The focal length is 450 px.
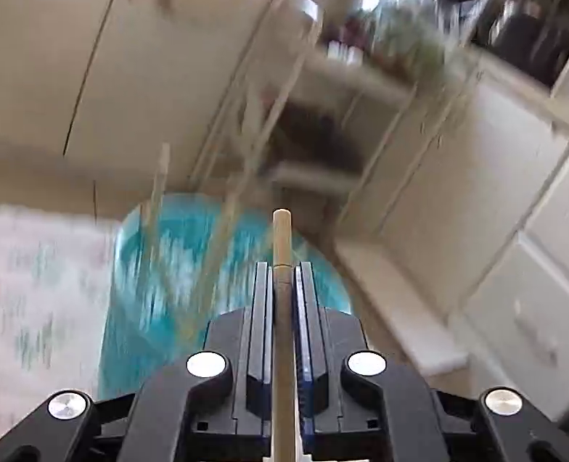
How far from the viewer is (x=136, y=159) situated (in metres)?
1.121

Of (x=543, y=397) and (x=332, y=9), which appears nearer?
(x=543, y=397)

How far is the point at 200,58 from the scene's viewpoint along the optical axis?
100.9 centimetres

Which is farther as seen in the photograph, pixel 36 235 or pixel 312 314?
pixel 36 235

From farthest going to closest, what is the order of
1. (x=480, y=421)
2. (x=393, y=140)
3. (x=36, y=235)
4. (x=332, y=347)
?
(x=393, y=140), (x=36, y=235), (x=332, y=347), (x=480, y=421)

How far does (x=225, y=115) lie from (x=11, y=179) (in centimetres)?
58.8

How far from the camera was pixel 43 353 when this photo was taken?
0.940 ft

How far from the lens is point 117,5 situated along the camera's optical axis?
852 mm

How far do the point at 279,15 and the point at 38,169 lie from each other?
2.399ft

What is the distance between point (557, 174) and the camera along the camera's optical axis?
0.740 metres

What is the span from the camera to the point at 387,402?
0.073 meters

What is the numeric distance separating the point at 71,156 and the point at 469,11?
1087 millimetres

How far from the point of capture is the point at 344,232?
1228 mm

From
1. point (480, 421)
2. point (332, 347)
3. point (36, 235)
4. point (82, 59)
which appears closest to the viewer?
point (480, 421)

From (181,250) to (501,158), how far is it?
80.2cm

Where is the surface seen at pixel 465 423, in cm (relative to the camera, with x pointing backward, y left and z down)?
(-7.3, -3.3, 3.7)

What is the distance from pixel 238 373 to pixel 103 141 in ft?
3.588

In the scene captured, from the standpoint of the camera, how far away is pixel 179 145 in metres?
1.143

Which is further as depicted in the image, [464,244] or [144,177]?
[144,177]

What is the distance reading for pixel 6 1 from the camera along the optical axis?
739 mm

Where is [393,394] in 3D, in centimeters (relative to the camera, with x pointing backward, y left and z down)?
(-7.5, -1.9, 2.9)

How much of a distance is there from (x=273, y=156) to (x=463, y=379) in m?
0.663

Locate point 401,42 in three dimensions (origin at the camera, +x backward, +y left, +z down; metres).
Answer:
(-0.894, -0.261, -0.406)
